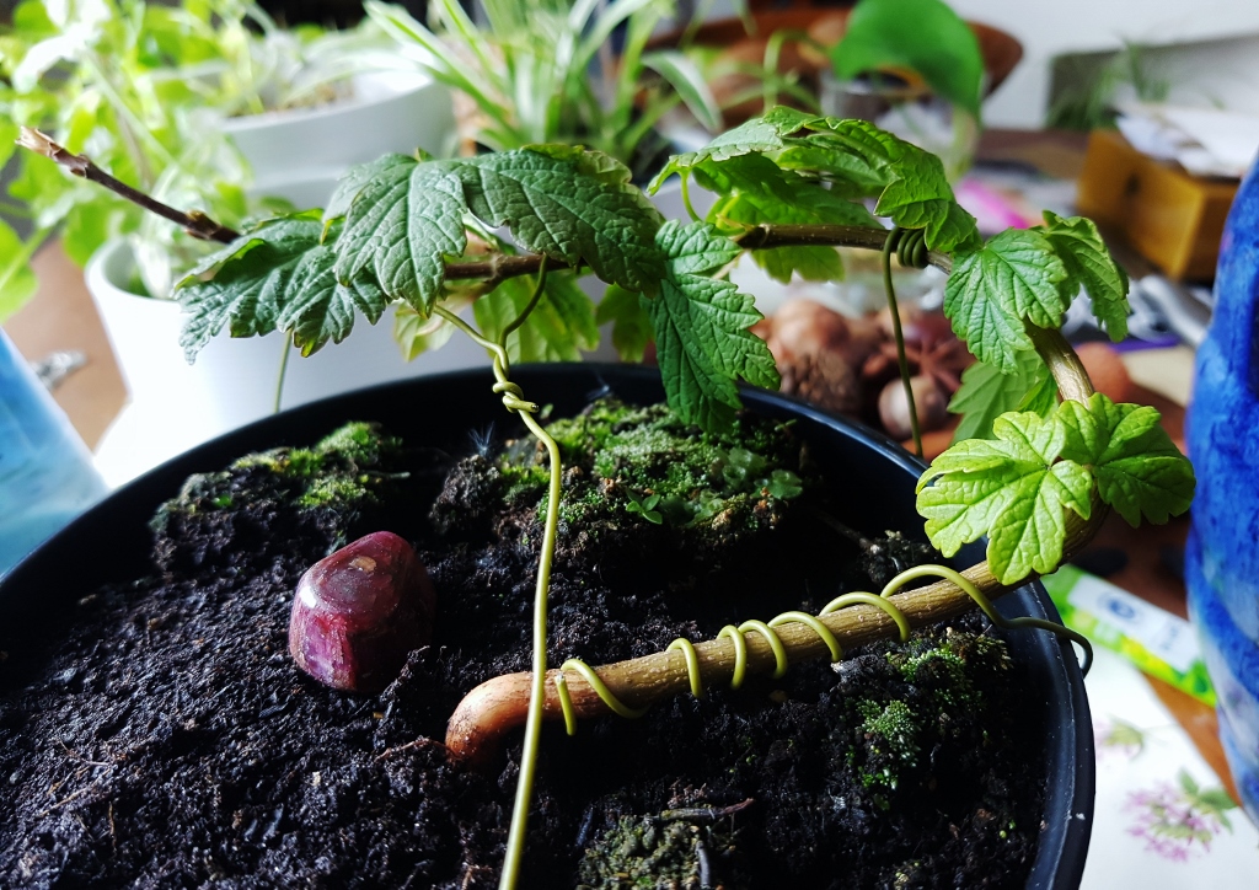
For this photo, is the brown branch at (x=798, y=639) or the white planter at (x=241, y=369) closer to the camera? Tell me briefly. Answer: The brown branch sits closer.
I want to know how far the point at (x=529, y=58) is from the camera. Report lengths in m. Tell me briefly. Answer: About 0.395 metres from the camera.
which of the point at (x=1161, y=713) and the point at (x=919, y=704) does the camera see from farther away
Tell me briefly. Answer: The point at (x=1161, y=713), I'd say.
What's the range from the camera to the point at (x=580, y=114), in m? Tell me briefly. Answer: 0.417 metres.
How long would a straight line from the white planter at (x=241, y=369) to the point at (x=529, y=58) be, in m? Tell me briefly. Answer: I'd say 0.176 metres.
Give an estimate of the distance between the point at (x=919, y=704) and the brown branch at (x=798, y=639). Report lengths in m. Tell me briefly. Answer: Best guess: 0.026 metres.
